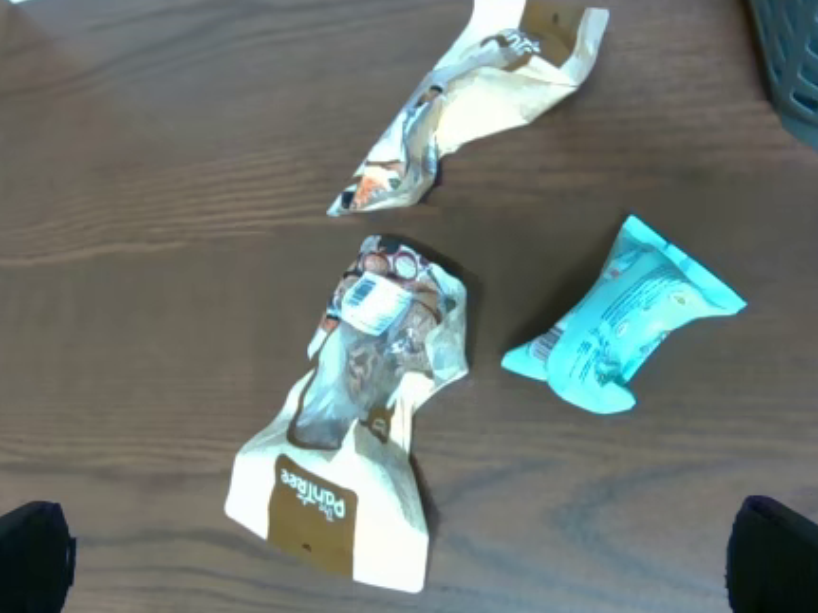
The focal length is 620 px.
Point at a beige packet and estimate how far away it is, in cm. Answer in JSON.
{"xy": [325, 492], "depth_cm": 37.6}
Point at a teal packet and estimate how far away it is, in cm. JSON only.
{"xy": [653, 291], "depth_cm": 34.8}
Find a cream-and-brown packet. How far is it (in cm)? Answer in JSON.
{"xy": [515, 65], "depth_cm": 40.6}
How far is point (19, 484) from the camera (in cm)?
50.8
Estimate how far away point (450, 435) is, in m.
0.404
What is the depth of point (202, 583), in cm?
43.0
